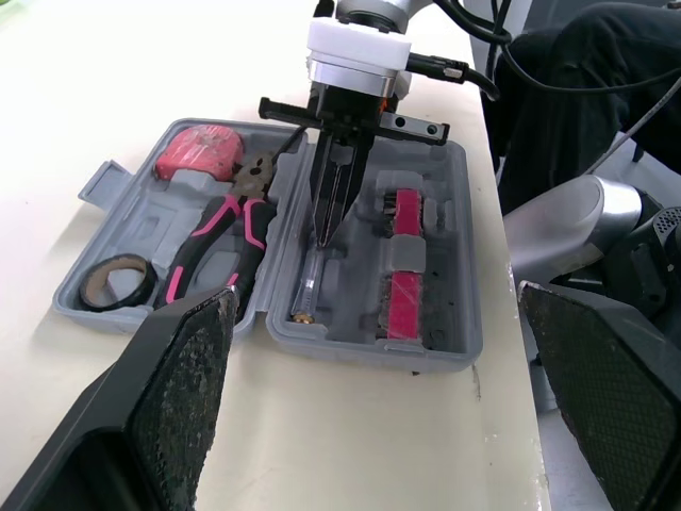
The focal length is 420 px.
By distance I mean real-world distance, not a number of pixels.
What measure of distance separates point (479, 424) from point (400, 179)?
0.566 feet

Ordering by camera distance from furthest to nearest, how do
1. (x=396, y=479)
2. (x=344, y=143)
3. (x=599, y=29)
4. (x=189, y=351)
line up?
(x=599, y=29) > (x=344, y=143) > (x=396, y=479) > (x=189, y=351)

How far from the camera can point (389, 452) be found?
0.20 metres

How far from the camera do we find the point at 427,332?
0.793 feet

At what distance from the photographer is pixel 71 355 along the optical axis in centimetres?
22.6

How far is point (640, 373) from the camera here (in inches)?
2.50

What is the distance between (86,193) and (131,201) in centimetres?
2.7

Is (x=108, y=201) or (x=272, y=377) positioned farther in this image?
(x=108, y=201)

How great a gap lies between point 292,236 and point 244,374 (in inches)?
3.59

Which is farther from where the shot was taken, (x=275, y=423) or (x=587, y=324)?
(x=275, y=423)

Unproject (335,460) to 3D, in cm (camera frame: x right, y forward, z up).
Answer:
(-0.4, 20.1, -9.8)

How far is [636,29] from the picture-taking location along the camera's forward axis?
65.7 cm

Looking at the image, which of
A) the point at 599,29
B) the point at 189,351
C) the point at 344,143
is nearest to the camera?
the point at 189,351

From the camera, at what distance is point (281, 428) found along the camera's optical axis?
209 millimetres

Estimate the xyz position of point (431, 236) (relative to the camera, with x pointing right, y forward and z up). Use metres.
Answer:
(0.058, 0.277, 0.013)

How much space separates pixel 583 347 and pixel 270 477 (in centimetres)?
16.6

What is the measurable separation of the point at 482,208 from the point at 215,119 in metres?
0.23

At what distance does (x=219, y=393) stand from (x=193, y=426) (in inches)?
0.62

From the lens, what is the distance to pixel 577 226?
385mm

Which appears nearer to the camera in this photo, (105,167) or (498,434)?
(498,434)

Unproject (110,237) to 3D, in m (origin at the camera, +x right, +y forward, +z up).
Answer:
(-0.150, 0.266, 0.012)

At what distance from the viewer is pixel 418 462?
20.3 cm

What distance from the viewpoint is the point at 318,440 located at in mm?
206
